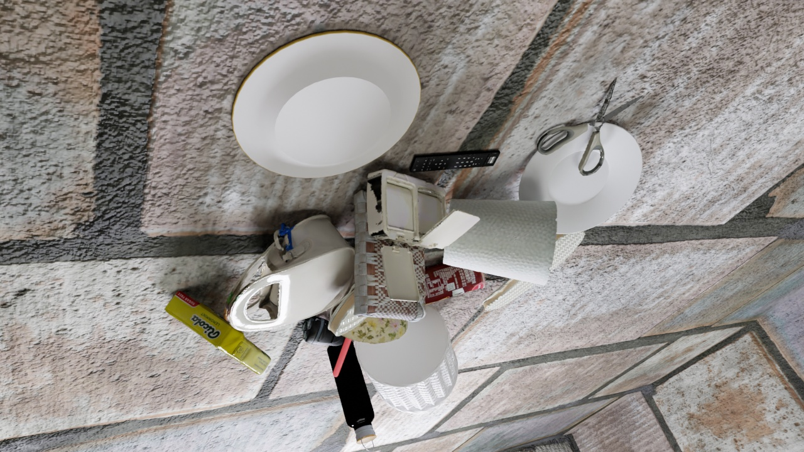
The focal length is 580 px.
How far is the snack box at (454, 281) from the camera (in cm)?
108.7
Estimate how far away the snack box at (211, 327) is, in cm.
94.4
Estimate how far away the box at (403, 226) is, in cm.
79.6
